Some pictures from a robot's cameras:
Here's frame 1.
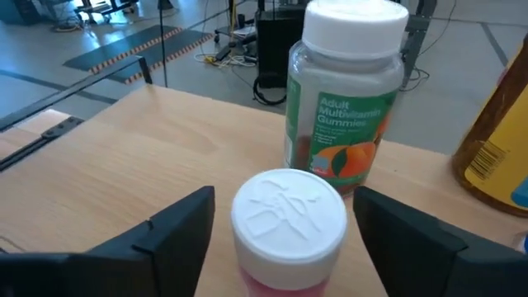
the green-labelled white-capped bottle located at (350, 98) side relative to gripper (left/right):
Right.
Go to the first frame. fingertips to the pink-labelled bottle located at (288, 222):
1 in.
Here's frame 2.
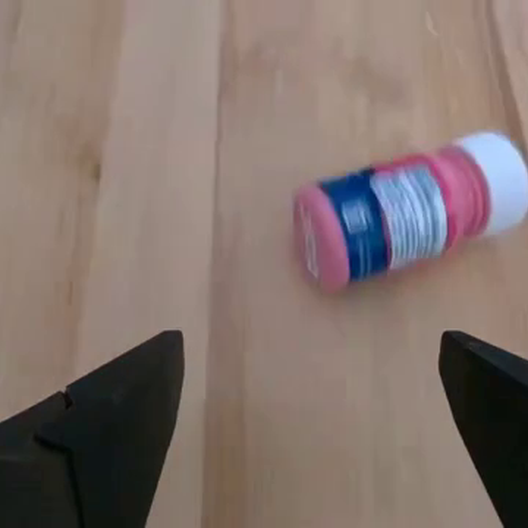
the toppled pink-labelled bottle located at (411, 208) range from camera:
6 in.
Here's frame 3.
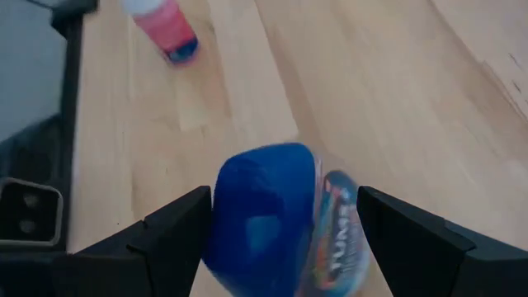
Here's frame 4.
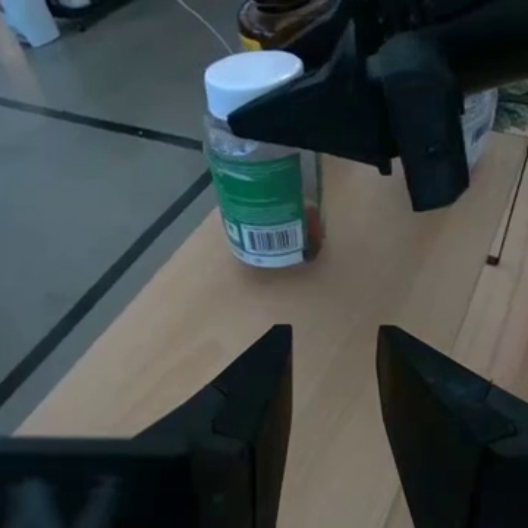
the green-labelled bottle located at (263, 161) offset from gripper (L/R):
Left 1 in.
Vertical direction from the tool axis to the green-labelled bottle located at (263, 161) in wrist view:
Up.
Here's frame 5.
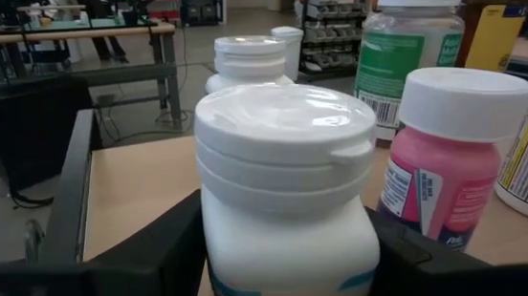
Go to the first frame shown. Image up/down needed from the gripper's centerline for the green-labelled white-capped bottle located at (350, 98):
Up.
